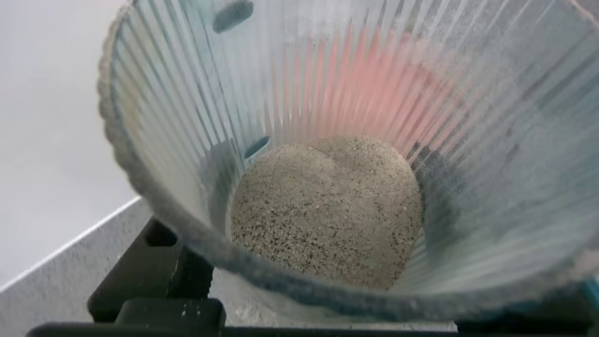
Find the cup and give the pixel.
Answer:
(168, 215)

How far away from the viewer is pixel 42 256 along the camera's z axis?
0.41 meters

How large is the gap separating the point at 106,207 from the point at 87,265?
2.98 inches

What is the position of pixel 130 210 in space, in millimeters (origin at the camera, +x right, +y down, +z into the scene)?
(-212, 56, 391)

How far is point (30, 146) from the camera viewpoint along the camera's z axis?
11.26 inches

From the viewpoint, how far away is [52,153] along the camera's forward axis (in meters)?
0.30

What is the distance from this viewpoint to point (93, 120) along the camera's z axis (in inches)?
11.51

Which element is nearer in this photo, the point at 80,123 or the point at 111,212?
the point at 80,123

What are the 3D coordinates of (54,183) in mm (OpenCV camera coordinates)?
(-263, 18, 329)

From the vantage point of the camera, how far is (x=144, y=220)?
1.227 ft

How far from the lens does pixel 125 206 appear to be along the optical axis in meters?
0.40

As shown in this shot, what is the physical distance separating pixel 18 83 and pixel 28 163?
0.09 m

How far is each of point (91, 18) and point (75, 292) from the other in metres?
0.32

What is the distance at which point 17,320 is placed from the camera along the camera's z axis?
0.39 meters

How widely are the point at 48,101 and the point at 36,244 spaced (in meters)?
0.23

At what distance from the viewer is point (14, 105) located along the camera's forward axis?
0.833ft
